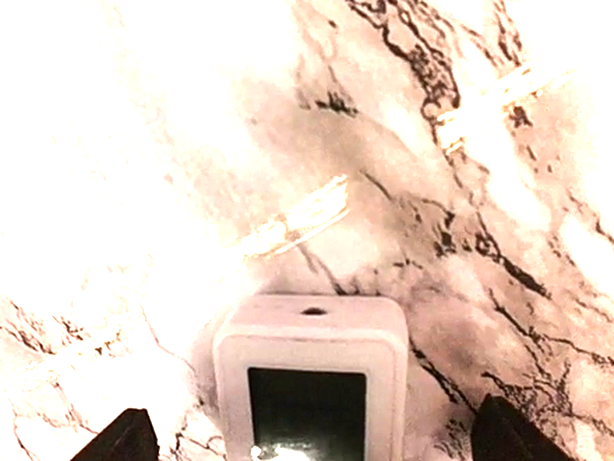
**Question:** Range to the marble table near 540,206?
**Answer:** The camera is separated from the marble table near 540,206 by 0.088 metres.

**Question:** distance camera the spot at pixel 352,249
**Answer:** Measured from the camera, the spot at pixel 352,249 is 0.097 metres away.

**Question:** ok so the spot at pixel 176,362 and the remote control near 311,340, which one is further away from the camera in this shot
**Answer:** Comparing the remote control near 311,340 and the spot at pixel 176,362, the more distant object is the spot at pixel 176,362.

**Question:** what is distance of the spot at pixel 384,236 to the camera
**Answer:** The spot at pixel 384,236 is at a depth of 0.095 metres.

